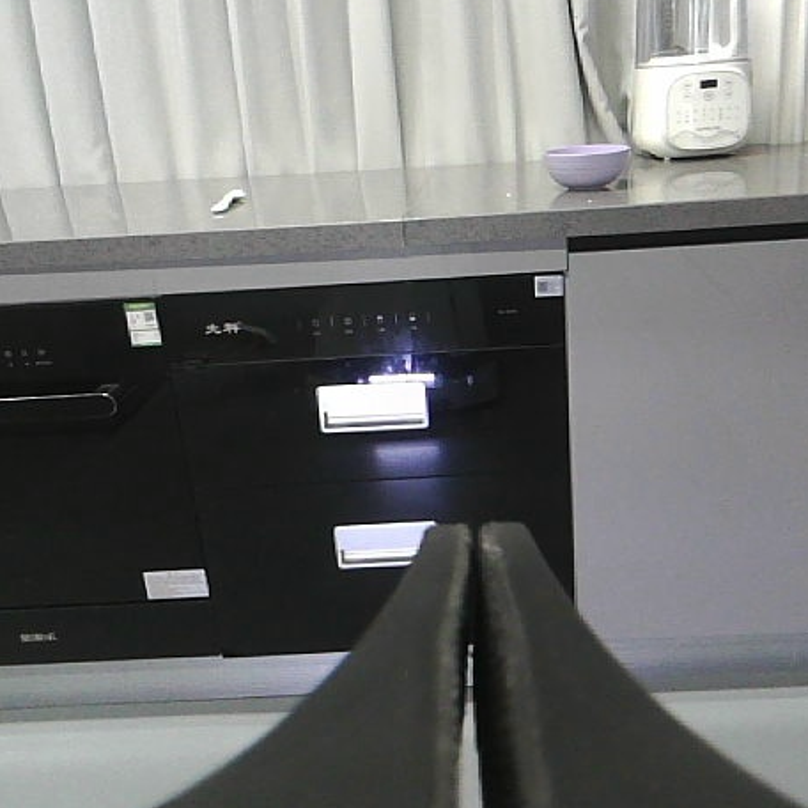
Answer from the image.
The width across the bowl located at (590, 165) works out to 6.5 centimeters.
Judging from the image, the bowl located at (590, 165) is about 12.4 centimeters long.
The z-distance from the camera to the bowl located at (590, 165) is 133.6 centimeters.
